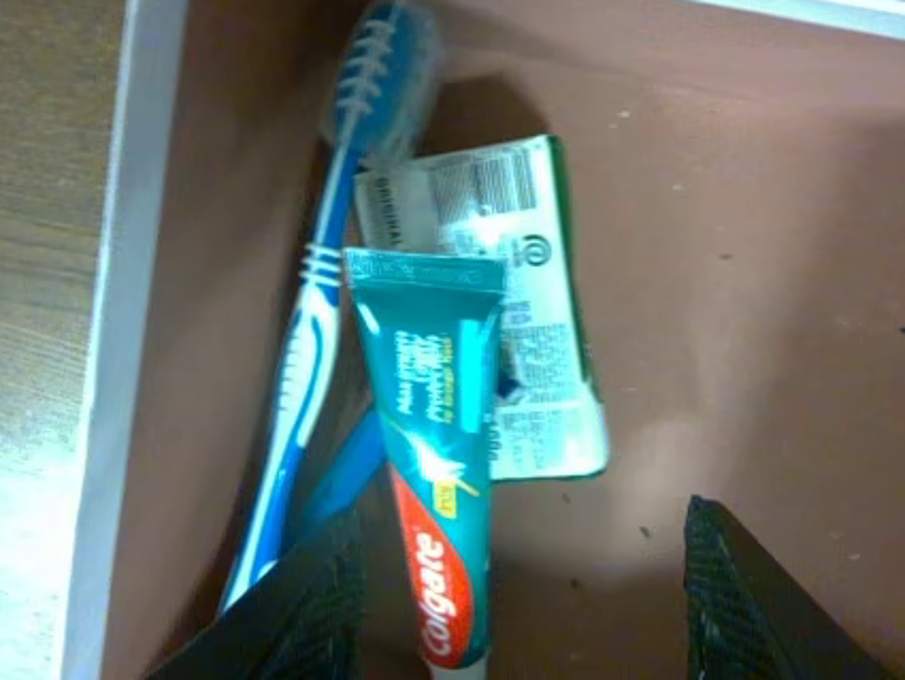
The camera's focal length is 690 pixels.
How far must the end effector move forward until its tips are level with the toothpaste tube seen at (429,297) in millimetres? -> 61 mm
What's the left-right separation from the fingertips to the toothpaste tube seen at (429,297) in millimetres? -> Left: 15 mm
Please check if the fingers are aligned to the green-and-white packet within 50 mm. Answer yes or no. -> Yes
gripper has to go right for the toothbrush seen at (386,79)? Answer yes or no. -> No
If the gripper moves 230 mm in the direction it points, is it still short of the green-and-white packet, or not? Answer yes or no. -> No
